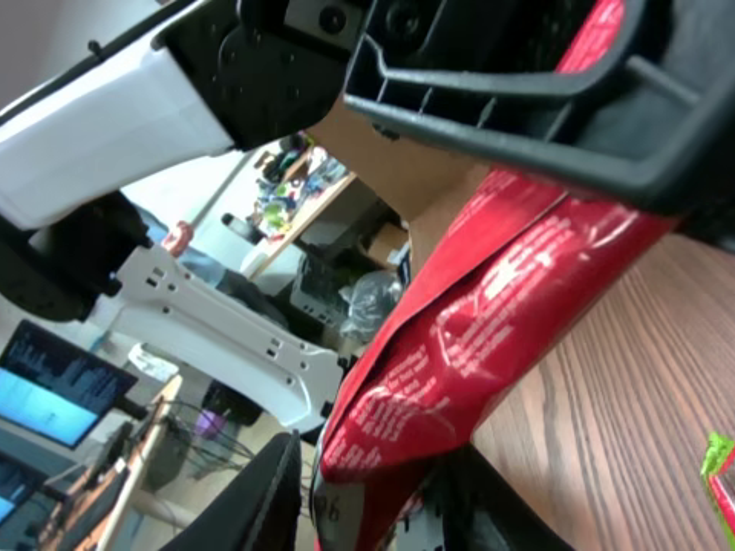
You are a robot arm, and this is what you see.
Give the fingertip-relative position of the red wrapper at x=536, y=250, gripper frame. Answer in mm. right 21 / up 49 / back 15
